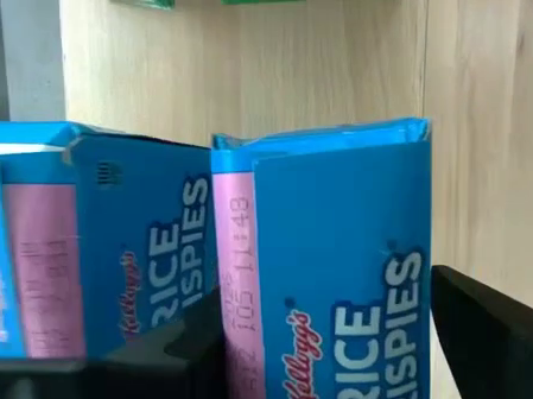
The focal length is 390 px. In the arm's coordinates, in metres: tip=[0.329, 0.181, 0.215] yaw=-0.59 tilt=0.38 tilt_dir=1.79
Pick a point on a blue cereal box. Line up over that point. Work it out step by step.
Blue cereal box: at (322, 190)
Going straight down, the gripper lands at: (353, 283)
Gap right in the picture ~ 0.005 m (as if seen from straight overhead; perspective puts the point's pixel left of the landing spot)
Gap up in the picture ~ 0.027 m
Picture right, in the arm's axes = (cos(yaw), sin(yaw)) = (cos(-0.59), sin(-0.59)) = (0.831, -0.556)
Picture up, in the arm's axes = (-sin(yaw), cos(yaw)) = (0.556, 0.831)
Move = gap right * picture right + gap up * picture up = 0.005 * (0.831, -0.556) + 0.027 * (0.556, 0.831) = (0.019, 0.020) m
New position = tip + move = (0.329, 0.181) + (0.019, 0.020) = (0.348, 0.201) m
Length of the move = sqrt(0.019**2 + 0.020**2) = 0.028 m
Lined up before the move (within 0.02 m)? 0.028 >= 0.02, so no
